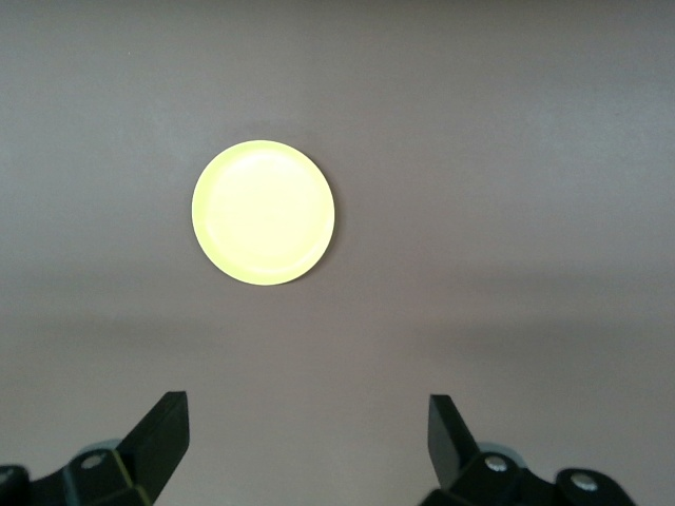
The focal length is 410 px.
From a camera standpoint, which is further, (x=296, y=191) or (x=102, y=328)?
(x=102, y=328)

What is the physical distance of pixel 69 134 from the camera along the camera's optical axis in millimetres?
542

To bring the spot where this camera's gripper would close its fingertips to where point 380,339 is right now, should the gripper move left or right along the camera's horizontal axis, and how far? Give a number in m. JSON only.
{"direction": "right", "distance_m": 0.065}

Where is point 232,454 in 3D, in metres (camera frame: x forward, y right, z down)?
(0.588, -0.156, 0.291)

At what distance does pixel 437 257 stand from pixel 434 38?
0.272 metres

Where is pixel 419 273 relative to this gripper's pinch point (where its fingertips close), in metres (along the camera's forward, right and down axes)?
(0.373, 0.115, -0.035)

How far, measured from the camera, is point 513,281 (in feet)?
1.738

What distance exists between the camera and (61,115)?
540 millimetres

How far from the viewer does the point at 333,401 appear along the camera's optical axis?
0.566 m

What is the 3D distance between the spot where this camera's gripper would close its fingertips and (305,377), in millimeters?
419

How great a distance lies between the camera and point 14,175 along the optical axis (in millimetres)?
555

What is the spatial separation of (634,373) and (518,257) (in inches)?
8.70

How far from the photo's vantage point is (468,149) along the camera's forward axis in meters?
0.513

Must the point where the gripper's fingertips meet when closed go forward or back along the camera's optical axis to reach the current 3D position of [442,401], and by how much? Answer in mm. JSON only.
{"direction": "back", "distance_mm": 24}

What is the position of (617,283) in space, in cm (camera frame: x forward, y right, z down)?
(52.1, 35.7, 3.7)

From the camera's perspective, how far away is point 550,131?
19.82 inches

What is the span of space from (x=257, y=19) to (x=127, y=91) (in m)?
0.195

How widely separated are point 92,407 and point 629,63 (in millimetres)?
852

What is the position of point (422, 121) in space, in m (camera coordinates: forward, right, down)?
(0.512, 0.103, -0.167)

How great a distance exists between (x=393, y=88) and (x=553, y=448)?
0.526 m

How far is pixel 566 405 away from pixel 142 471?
579mm

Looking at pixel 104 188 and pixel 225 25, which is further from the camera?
pixel 104 188

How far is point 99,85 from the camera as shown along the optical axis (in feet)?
1.742

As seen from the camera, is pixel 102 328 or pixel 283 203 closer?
pixel 283 203

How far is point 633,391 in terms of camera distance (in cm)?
53.7
